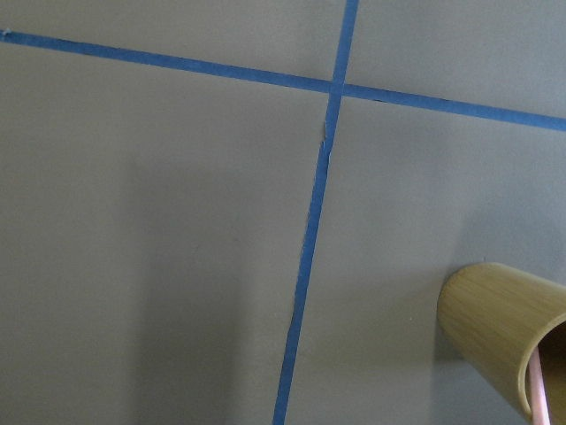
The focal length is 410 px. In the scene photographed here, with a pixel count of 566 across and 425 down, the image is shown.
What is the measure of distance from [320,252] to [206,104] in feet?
0.51

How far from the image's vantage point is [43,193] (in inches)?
13.71

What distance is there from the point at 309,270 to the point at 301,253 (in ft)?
0.05

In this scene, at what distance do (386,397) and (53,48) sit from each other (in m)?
0.41

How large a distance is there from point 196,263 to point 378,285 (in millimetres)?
154

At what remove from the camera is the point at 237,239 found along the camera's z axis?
0.35 metres

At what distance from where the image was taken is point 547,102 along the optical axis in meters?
0.34

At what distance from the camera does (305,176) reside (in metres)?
0.34

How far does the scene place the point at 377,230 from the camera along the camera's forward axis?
0.34 m

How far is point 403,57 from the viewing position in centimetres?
33.8

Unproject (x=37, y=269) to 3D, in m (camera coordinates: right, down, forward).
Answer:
(-0.212, 0.050, 0.350)

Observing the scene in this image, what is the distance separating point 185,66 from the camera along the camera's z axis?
342mm

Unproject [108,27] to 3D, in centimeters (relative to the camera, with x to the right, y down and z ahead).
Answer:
(-14.7, -15.4, 34.2)

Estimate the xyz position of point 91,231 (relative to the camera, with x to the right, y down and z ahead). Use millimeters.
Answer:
(-164, 17, 348)

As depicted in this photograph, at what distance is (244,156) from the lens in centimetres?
34.3

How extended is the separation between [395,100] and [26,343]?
1.240ft

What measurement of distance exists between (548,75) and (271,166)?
24.0 cm

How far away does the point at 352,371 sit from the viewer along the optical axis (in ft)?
1.14
